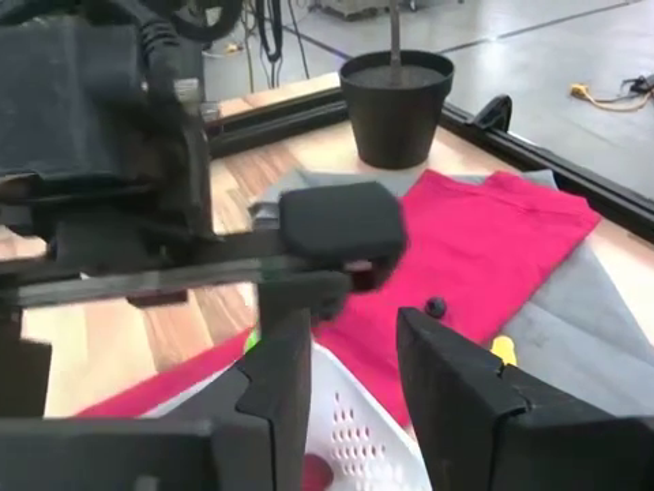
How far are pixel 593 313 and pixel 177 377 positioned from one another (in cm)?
28.9

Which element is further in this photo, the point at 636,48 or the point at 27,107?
the point at 636,48

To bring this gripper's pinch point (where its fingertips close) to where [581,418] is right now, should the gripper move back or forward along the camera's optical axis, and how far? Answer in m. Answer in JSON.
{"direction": "back", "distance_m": 0.052}

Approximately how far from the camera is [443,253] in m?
0.368

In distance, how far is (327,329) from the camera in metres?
0.320

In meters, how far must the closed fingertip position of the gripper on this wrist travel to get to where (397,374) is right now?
0.193

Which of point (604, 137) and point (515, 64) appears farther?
point (515, 64)

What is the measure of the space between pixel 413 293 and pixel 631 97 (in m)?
2.965

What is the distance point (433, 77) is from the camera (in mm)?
467

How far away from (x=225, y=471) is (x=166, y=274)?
0.128 m

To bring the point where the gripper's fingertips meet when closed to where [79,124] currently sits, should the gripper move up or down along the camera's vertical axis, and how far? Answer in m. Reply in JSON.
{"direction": "up", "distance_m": 0.048}

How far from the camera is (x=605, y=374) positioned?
0.276 metres

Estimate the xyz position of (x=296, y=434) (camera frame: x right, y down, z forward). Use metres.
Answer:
(-0.005, 0.032, 0.075)

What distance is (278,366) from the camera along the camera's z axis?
0.241ft

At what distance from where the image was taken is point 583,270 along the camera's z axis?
33.9 cm

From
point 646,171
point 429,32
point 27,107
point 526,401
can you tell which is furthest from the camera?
point 429,32

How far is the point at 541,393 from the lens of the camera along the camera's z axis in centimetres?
6.5

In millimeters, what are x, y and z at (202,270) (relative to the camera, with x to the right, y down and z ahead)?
(-45, 9, 157)

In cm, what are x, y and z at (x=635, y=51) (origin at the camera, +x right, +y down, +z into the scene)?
(215.9, -136.1, 315.6)

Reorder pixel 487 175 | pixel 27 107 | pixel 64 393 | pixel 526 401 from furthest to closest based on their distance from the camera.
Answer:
pixel 487 175, pixel 64 393, pixel 27 107, pixel 526 401

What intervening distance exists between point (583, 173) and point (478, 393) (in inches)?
17.40

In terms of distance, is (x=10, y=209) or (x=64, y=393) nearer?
(x=10, y=209)

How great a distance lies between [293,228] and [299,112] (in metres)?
0.495

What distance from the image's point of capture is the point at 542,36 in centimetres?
355.3

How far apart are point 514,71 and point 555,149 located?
1.072m

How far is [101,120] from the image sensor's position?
105mm

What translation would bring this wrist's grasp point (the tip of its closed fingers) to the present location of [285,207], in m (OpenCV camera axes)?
(-0.021, -0.031, 0.035)
